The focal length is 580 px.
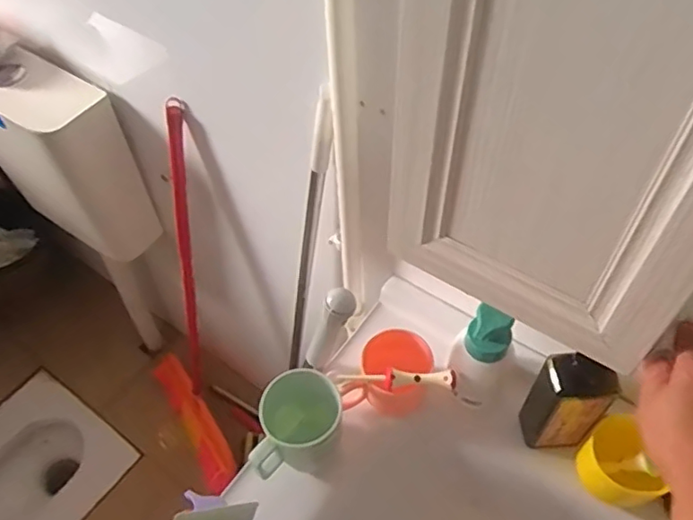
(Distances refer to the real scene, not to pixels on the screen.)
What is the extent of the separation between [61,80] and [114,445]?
1040 millimetres

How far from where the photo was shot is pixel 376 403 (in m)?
0.69

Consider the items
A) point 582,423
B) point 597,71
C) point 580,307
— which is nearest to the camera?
point 597,71

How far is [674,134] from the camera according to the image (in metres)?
0.31

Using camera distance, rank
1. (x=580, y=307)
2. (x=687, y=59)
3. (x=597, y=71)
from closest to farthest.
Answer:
(x=687, y=59) → (x=597, y=71) → (x=580, y=307)

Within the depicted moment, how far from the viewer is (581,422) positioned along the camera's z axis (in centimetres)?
60.2

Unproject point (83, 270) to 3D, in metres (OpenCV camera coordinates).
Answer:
(-0.775, 0.031, 1.705)

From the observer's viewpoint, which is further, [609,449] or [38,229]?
[38,229]

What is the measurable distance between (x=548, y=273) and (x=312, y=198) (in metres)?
0.37

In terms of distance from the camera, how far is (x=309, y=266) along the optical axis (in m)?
0.83

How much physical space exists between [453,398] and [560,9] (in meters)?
0.48

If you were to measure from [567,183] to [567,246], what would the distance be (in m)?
0.05

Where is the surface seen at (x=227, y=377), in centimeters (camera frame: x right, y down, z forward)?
(-30.3, 29.7, 147.6)

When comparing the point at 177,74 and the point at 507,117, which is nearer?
the point at 507,117

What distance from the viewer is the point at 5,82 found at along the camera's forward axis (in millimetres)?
957

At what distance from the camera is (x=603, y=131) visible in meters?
0.34

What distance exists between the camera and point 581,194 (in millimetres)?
376

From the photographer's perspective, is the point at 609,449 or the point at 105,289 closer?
the point at 609,449

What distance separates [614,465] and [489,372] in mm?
154

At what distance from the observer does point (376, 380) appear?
63.5cm

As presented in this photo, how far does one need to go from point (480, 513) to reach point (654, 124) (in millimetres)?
550

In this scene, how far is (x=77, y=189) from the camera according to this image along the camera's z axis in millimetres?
1057

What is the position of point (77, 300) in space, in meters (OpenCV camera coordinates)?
(-0.801, 0.122, 1.719)
